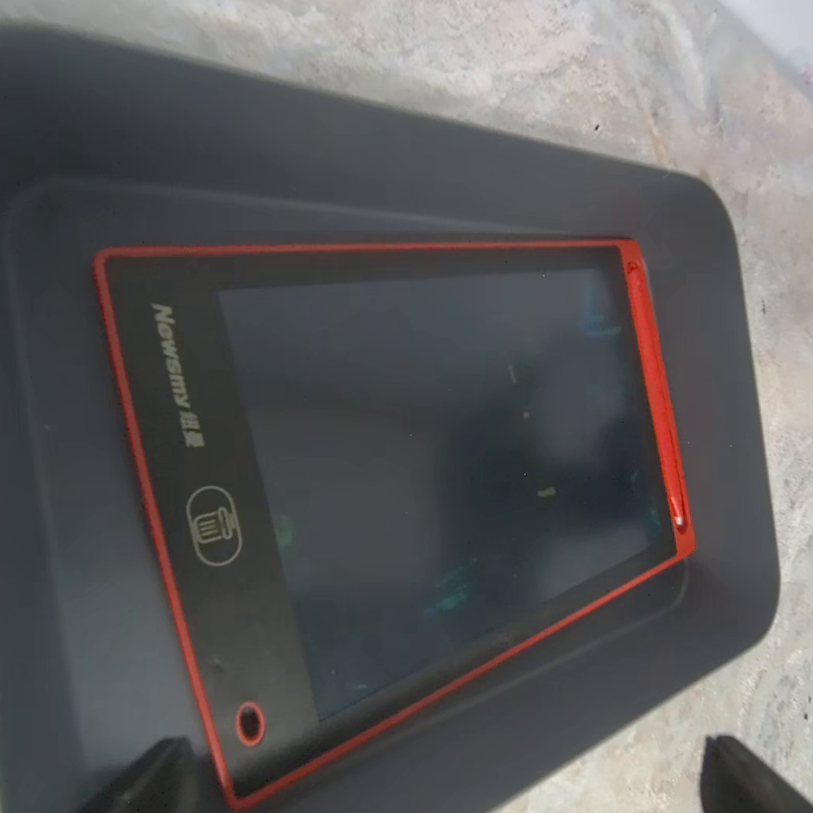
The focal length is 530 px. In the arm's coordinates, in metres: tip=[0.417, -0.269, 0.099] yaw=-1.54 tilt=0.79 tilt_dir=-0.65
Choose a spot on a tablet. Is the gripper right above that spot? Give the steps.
Tablet: at (400, 425)
Where the gripper would land: (312, 663)
Error right in the image ≈ 0.028 m
Error up in the image ≈ 0.071 m
Image right, in the arm's axes = (cos(yaw), sin(yaw)) = (cos(-1.54), sin(-1.54)) = (0.031, -1.000)
Image up, in the arm's axes = (-sin(yaw), cos(yaw)) = (1.000, 0.031)
Move = error right × image right + error up × image up = 0.028 × (0.031, -1.000) + 0.071 × (1.000, 0.031) = (0.072, -0.026) m
New position = tip + move = (0.417, -0.269) + (0.072, -0.026) = (0.489, -0.295) m
Distance to move = √(0.072² + (-0.026)²) = 0.077 m
Lined up (within 0.02 m)? 0.077 ≥ 0.02, so no
